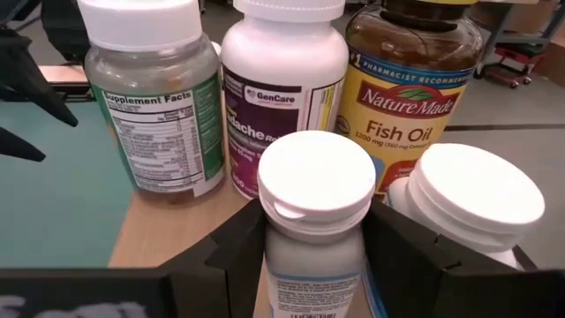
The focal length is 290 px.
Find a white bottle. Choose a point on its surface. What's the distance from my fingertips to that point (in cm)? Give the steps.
Where the fingertips would meet: pixel (311, 208), depth ≈ 10.9 cm
White bottle: pixel (285, 54), depth ≈ 12.5 cm
Forward = object depth − fingertip depth = 12.5 − 10.9 = 1.6 cm
Right of the fingertips ≈ -1.0 cm
Down from the fingertips ≈ -6.5 cm
Total distance = √(forward² + right² + down²) = √(1.6² + (-1.0)² + (-6.5)²) = 6.8 cm
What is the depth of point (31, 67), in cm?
23.3
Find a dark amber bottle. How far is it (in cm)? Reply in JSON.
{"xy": [415, 41], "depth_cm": 13.8}
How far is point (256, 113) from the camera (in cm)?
14.3
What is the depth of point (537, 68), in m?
3.02
